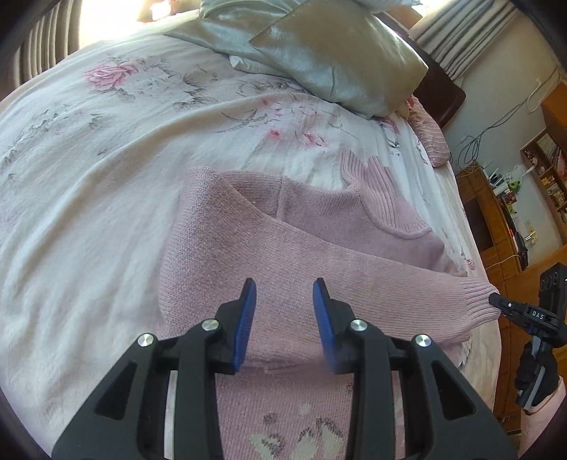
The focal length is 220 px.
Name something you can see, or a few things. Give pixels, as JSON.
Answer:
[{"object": "bed", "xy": [89, 219]}]

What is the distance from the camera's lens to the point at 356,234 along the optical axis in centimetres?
25.0

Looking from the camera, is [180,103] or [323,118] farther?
[323,118]

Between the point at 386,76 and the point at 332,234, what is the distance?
51.4cm

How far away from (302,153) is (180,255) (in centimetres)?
22.3

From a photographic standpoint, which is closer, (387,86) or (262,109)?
(262,109)

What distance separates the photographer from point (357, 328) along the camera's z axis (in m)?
0.075

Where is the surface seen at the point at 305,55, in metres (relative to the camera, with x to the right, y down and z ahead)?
(0.047, -0.405, 0.375)

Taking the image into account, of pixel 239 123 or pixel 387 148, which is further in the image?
pixel 387 148

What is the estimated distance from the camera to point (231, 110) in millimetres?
264

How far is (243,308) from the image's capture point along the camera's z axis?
9.2cm

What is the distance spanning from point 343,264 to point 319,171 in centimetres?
14.6

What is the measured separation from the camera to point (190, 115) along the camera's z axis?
0.715 ft

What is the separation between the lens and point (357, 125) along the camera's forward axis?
0.446 meters

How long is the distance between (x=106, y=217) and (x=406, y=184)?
1.713 feet

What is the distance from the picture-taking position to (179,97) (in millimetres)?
257

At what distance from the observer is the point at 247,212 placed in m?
0.195

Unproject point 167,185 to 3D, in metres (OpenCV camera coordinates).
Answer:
(-0.113, -0.045, 0.185)
